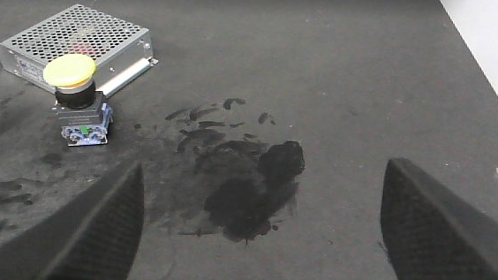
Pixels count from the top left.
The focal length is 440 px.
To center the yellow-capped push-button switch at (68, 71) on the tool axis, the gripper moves 14.9 cm left and 4.3 cm down.
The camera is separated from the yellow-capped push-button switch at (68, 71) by 34.1 cm.
